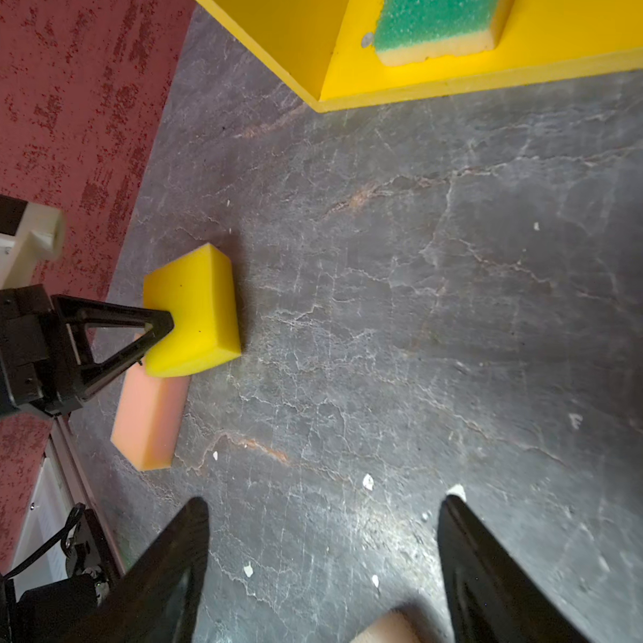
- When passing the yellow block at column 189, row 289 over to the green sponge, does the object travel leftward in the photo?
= no
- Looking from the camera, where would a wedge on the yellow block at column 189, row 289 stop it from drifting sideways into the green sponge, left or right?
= right
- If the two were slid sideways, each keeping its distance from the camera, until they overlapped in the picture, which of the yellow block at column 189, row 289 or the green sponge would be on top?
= the green sponge
